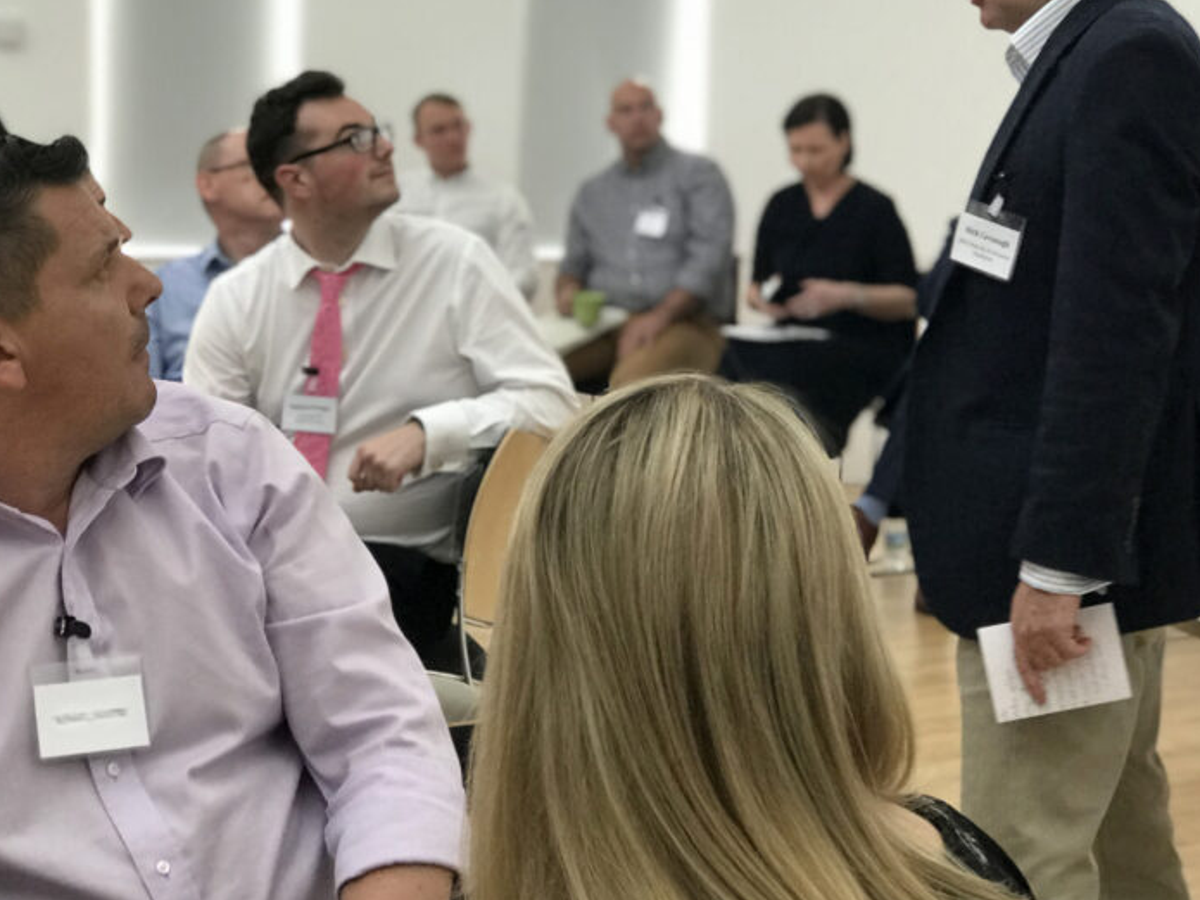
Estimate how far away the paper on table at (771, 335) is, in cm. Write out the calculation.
Opposite edges: (725, 333), (830, 335)
Physical span ~ 37.7 cm
Span in the image = sqrt((830 - 725)**2 + (335 - 333)**2) = 105 px
Focal length ~ 1870 px
Depth = focal length * physical span / span in the image = 1870 * 37.7 / 105 = 671.4 cm
